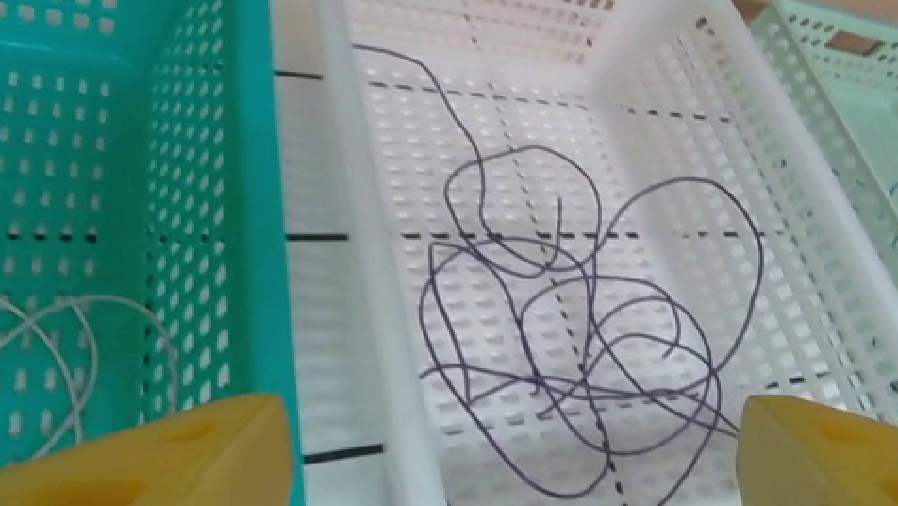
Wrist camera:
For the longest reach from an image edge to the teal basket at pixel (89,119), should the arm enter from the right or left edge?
Right

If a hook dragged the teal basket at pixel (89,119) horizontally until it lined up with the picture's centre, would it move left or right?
Right

